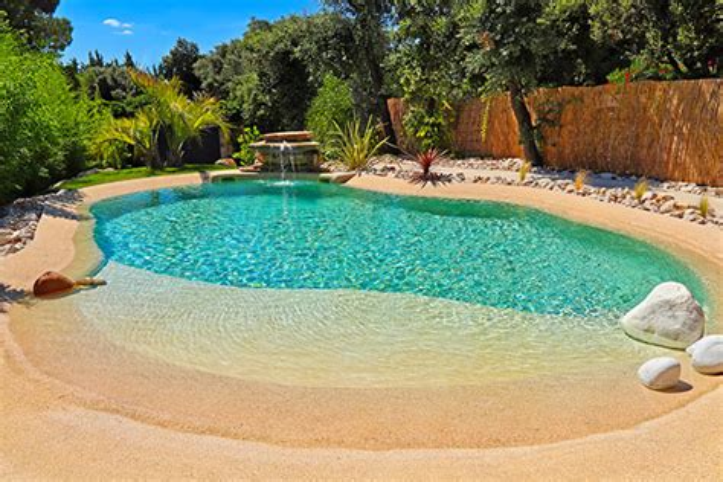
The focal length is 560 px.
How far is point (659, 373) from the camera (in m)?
3.828
